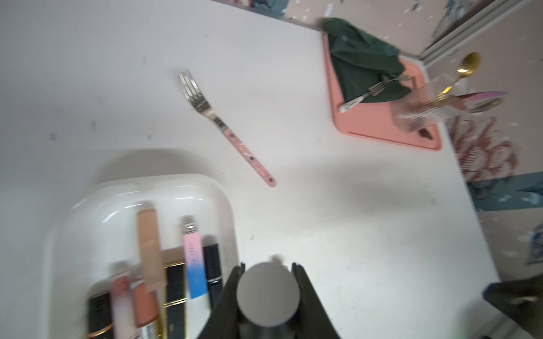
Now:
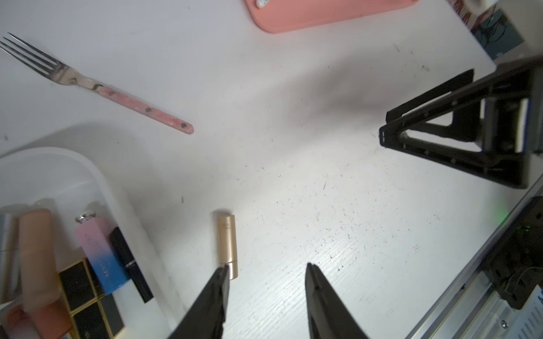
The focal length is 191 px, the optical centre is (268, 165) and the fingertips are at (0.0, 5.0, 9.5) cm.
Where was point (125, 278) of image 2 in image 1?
[205, 290]
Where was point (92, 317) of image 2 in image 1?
[177, 313]
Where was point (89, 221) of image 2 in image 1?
[195, 232]
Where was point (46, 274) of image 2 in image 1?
[159, 265]
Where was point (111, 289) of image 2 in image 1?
[194, 295]
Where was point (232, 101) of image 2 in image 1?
[305, 172]
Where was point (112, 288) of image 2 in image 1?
[194, 295]
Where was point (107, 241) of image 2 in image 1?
[202, 254]
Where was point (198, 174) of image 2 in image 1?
[268, 221]
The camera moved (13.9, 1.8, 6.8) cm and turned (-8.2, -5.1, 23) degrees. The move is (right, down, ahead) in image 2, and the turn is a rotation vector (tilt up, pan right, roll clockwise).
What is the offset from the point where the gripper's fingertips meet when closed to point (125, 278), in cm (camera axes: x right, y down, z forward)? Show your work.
Same point in image 1: (205, 290)
Lens distortion: small
With the camera's turn undone = (205, 290) rotated by (8.2, 5.1, -23) degrees = (270, 263)
Parallax in x = 270 - 125 = 145 px
Pixels from centre = 270 - 268 = 2 px
Depth = (focal length × move right - pixels from centre × move ahead) / parallax = (191 × 13.9 - 2 × 6.8) / 145 = (2654.9 - 13.6) / 145 = 2641.3 / 145 = 18.2 cm
Right of the camera ≈ -13.7 cm
Down from the camera ≈ 10.1 cm
Offset = (right, down, depth) - fingertips = (-13.7, 10.1, 18.2) - (0.0, 5.0, 9.5) = (-13.7, 5.1, 8.7) cm
Between the fingers? no
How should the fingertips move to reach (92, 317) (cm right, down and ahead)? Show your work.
Same point in image 1: (177, 313)
Lens distortion: small
With the camera's turn undone = (177, 313) rotated by (8.2, 5.1, -23) degrees = (256, 288)
Parallax in x = 256 - 92 = 164 px
Pixels from centre = 256 - 268 = -12 px
Depth = (focal length × move right - pixels from centre × move ahead) / parallax = (191 × 13.9 - (-12) × 6.8) / 164 = (2654.9 - (-81.6)) / 164 = 2736.5 / 164 = 16.7 cm
Right of the camera ≈ -15.4 cm
Down from the camera ≈ 12.5 cm
Offset = (right, down, depth) - fingertips = (-15.4, 12.5, 16.7) - (0.0, 5.0, 9.5) = (-15.4, 7.5, 7.2) cm
Between the fingers? no
